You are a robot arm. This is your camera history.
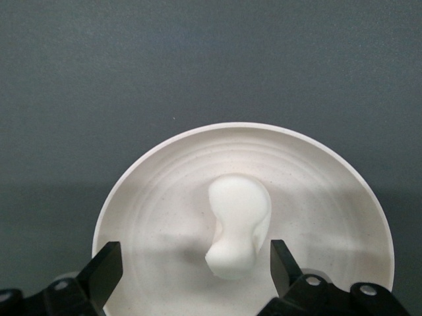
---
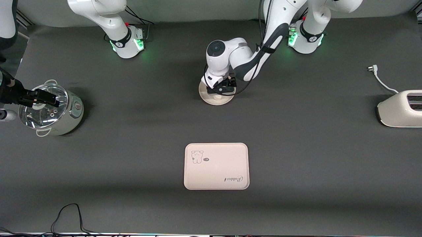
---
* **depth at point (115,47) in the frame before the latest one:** 17.8 centimeters
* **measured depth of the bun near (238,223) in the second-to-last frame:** 17.7 centimeters
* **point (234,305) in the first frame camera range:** 19.9 centimeters
